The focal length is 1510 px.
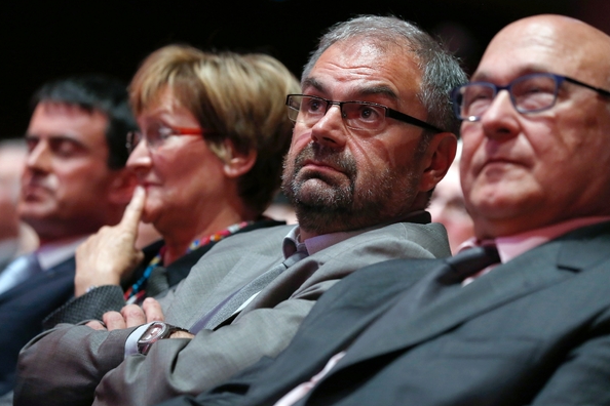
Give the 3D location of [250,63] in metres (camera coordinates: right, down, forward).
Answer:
(-0.19, -0.48, 5.15)

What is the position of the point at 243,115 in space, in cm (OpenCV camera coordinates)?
(-20, -29, 501)

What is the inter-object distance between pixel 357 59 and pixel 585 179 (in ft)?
3.72

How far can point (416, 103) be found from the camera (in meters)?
3.64

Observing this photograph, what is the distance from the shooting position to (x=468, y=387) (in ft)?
7.30

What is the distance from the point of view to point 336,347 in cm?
260

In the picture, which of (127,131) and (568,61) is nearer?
(568,61)

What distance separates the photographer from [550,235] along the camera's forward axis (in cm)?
263

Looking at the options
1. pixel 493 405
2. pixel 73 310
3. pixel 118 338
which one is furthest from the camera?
pixel 73 310

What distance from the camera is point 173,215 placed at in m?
4.91

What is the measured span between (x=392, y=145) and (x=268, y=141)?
155 cm

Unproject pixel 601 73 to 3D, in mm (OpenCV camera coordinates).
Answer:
(524, -230, 2669)

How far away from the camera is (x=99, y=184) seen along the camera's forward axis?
5.94m

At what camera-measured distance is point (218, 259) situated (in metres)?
4.20

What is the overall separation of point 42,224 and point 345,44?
8.00 ft

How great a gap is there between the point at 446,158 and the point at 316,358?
133 centimetres

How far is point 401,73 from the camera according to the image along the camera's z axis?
12.0 ft

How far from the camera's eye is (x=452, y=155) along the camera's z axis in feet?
12.5

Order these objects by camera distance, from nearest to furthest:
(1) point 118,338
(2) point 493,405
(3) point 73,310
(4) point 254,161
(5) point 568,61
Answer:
(2) point 493,405 → (5) point 568,61 → (1) point 118,338 → (3) point 73,310 → (4) point 254,161

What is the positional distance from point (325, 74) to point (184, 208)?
1257 mm

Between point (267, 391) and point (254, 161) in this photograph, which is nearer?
point (267, 391)

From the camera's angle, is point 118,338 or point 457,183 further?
point 457,183

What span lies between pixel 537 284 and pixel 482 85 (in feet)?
1.71
